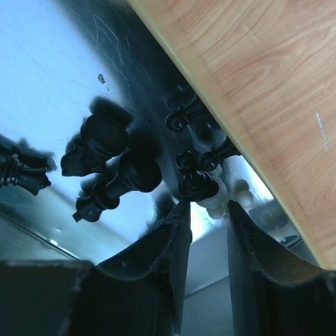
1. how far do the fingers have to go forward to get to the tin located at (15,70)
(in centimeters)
1.5 cm.
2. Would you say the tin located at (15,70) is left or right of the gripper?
The tin located at (15,70)? left.
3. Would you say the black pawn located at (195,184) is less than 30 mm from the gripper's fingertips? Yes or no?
Yes.
